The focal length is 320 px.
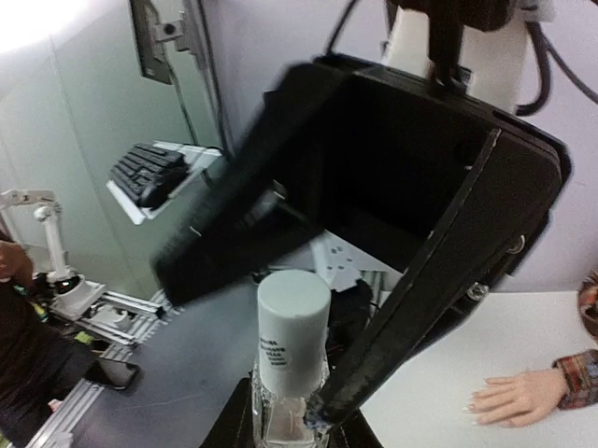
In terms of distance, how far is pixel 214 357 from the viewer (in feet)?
2.00

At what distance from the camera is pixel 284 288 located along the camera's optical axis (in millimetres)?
67

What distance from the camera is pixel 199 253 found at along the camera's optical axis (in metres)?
0.08

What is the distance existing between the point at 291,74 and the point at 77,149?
1.69 meters

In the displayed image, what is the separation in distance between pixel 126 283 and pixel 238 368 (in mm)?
1464

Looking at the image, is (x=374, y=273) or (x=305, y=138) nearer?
(x=305, y=138)

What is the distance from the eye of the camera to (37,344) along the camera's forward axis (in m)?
0.68

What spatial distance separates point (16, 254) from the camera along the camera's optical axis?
0.69 metres

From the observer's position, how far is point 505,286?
23.83 inches

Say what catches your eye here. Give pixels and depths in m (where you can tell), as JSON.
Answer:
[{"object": "white cap", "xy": [293, 342], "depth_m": 0.064}, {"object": "small clear bottle", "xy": [280, 420]}]

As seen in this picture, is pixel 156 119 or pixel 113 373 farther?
pixel 156 119

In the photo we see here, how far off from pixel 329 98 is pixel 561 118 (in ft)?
1.97

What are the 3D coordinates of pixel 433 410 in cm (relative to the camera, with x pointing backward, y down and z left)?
(-42.1, 29.5, -22.4)

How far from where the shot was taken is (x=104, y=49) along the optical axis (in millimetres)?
1030

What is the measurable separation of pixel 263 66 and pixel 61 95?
50.93 inches

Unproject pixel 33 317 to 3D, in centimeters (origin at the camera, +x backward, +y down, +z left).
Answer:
(-73.1, 28.4, 78.8)

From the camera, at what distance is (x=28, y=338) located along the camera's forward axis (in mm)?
664

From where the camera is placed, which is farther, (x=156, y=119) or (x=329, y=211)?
(x=156, y=119)
